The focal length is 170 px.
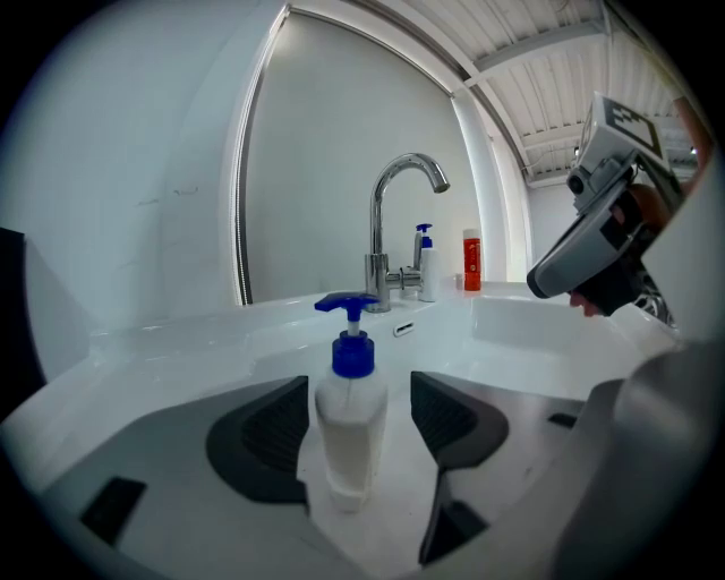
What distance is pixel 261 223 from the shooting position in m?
0.365

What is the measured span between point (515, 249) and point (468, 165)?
0.861 meters

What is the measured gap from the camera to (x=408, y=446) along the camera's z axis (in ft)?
0.552

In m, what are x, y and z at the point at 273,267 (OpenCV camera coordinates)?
(-0.219, -0.055, 0.388)

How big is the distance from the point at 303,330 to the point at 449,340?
0.309m

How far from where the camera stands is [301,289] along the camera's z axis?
43.1 centimetres

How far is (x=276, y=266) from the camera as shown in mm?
393

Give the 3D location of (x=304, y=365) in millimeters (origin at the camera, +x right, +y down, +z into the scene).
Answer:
(-65, 83, 175)

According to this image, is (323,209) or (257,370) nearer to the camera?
(257,370)

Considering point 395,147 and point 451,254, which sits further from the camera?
point 451,254

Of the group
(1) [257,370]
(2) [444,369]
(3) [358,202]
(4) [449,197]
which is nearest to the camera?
(1) [257,370]

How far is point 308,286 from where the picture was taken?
17.34 inches

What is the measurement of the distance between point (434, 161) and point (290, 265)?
37.5cm

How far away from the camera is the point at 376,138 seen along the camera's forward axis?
55.3 centimetres

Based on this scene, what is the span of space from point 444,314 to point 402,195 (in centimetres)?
52.2

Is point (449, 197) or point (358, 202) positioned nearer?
point (358, 202)

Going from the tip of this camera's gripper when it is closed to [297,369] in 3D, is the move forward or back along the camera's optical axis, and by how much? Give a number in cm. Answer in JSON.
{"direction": "forward", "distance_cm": 5.9}

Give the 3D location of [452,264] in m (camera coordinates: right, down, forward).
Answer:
(0.493, -0.142, 0.874)

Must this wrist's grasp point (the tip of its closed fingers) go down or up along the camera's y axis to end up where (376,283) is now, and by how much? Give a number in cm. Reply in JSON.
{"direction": "up", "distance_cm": 6.5}

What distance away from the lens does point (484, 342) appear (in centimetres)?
38.5

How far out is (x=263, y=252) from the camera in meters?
0.372

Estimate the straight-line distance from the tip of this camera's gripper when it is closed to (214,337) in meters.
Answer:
0.224

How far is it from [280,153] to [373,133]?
0.409 meters

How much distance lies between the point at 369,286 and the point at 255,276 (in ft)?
0.900

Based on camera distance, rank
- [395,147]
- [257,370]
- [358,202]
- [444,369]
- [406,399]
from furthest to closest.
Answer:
[395,147] → [358,202] → [444,369] → [406,399] → [257,370]

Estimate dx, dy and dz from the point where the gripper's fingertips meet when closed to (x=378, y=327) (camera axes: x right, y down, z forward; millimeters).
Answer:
(16, 3, 142)

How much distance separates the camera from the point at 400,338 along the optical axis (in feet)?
0.892
